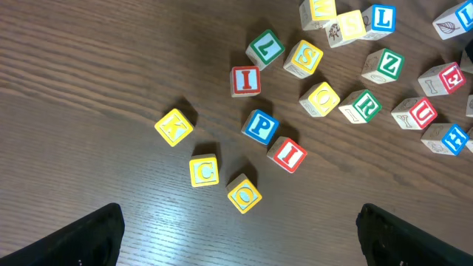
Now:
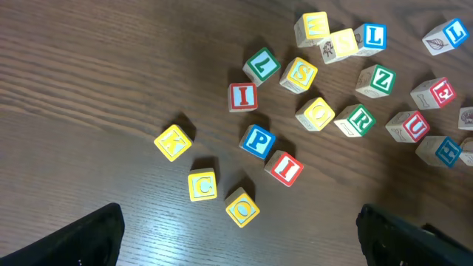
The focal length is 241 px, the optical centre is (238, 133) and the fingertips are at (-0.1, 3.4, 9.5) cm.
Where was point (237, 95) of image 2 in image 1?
[240, 79]
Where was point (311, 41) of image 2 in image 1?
[317, 23]
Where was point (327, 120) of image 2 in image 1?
[332, 106]
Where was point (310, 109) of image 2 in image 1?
[314, 94]
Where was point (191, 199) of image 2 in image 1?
[192, 185]
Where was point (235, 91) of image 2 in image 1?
[238, 75]
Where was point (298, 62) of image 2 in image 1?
[304, 45]
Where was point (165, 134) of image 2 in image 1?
[165, 119]
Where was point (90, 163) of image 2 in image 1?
[90, 148]
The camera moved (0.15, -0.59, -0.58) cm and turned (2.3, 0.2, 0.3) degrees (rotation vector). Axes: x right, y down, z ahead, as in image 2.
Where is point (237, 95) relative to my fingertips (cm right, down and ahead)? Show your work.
In image 1: (240, 79)
Lens distortion: small
Without the rotation = (240, 79) rotated by (-2.3, -0.2, -0.3) degrees = (239, 89)
Parallax in y = 89 − 95 = -6 px, too small to triangulate
Estimated depth ≈ 26.9 cm
Right of the camera = (x − centre x) × depth / focal length = (237 − 238) × 26.9 / 241 = -0.1 cm
Down from the camera = (y − centre y) × depth / focal length = (95 − 133) × 26.9 / 241 = -4.2 cm
From the fingertips = (right, down, depth) − fingertips = (-0.1, -4.2, 26.9) − (-0.1, 3.4, 9.5) = (0.0, -7.6, 17.4) cm
Would closing now pinch that exact spot? no
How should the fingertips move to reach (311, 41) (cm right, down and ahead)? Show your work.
In image 1: (317, 23)
Lens distortion: small
Without the rotation = (317, 23) rotated by (-2.3, -0.2, -0.3) degrees = (314, 34)
Parallax in y = 34 − 41 = -7 px, too small to triangulate
Estimated depth ≈ 29.2 cm
Right of the camera = (x − centre x) × depth / focal length = (311 − 238) × 29.2 / 241 = 8.8 cm
Down from the camera = (y − centre y) × depth / focal length = (41 − 133) × 29.2 / 241 = -11.1 cm
From the fingertips = (right, down, depth) − fingertips = (8.8, -11.1, 29.2) − (-0.1, 3.4, 9.5) = (8.9, -14.5, 19.7) cm
Would closing now pinch that exact spot? no
